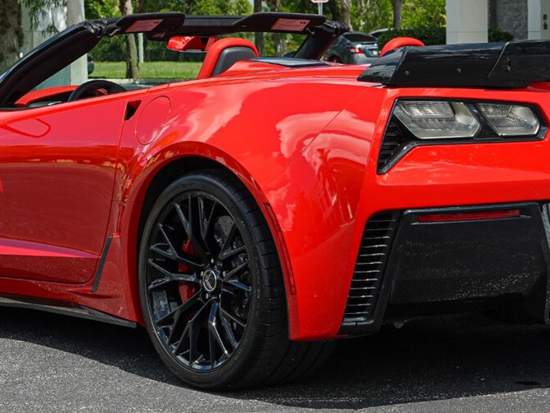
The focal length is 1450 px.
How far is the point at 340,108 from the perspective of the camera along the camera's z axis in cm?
473

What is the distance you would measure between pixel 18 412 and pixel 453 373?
160cm

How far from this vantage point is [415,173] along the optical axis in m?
4.63

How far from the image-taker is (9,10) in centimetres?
2255

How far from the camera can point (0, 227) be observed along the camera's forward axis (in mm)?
6099

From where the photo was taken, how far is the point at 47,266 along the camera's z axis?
5.86m

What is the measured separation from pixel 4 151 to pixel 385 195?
2049 millimetres

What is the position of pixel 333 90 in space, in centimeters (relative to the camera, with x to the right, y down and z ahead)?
(19, -38, 480)

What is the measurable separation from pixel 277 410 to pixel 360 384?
1.48 feet

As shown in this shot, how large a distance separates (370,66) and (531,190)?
667mm

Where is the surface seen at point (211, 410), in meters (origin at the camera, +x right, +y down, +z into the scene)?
(-0.22, 0.69, 4.95)

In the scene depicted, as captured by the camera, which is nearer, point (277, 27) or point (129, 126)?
point (129, 126)

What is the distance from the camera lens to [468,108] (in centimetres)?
476

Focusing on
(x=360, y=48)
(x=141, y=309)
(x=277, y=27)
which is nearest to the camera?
(x=141, y=309)

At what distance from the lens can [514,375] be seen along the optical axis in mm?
5394

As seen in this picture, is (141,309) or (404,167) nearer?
(404,167)

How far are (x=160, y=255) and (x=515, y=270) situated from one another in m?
1.29

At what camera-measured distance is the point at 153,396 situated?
17.0 ft

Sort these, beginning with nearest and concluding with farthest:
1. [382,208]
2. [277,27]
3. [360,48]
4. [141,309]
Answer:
[382,208], [141,309], [277,27], [360,48]

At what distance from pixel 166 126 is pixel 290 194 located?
713 mm

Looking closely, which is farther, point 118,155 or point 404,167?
point 118,155

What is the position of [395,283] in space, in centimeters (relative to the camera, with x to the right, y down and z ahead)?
(39, 25, 470)

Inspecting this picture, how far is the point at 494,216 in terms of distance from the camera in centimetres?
472
